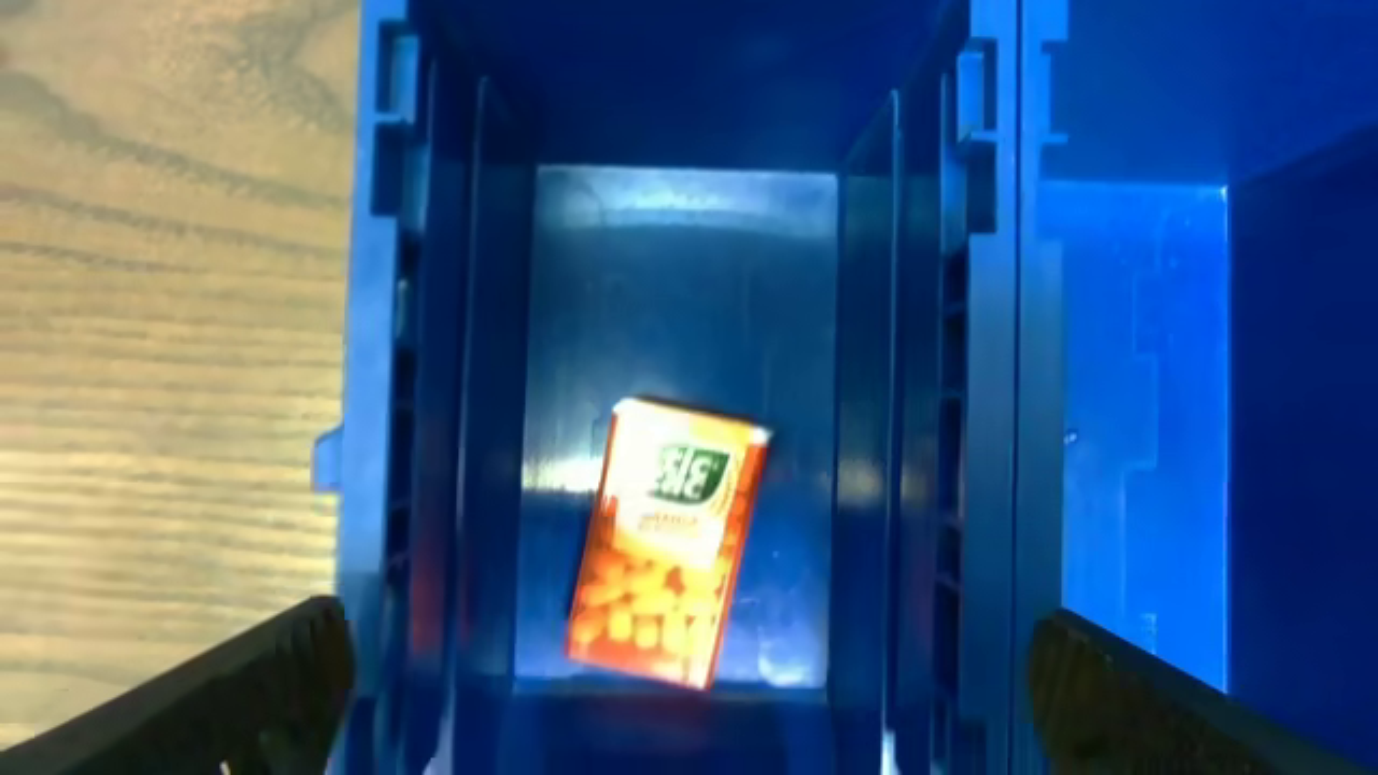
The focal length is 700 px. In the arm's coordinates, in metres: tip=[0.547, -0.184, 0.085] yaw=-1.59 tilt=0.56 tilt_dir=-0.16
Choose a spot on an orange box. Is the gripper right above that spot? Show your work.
Orange box: pixel (685, 455)
Going straight down, the gripper lands at: (669, 567)
Offset right in the image ≈ 0.003 m
Offset up in the image ≈ 0.026 m
Image right, in the arm's axes = (cos(yaw), sin(yaw)) = (cos(-1.59), sin(-1.59)) = (-0.019, -1.000)
Image up, in the arm's axes = (-sin(yaw), cos(yaw)) = (1.000, -0.019)
Move = offset right × image right + offset up × image up = 0.003 × (-0.019, -1.000) + 0.026 × (1.000, -0.019) = (0.026, -0.003) m
Goal = tip + move = (0.547, -0.184) + (0.026, -0.003) = (0.573, -0.187) m
Distance to move = √(0.026² + (-0.003)²) = 0.026 m
Lined up (within 0.02 m)? 0.026 ≥ 0.02, so no
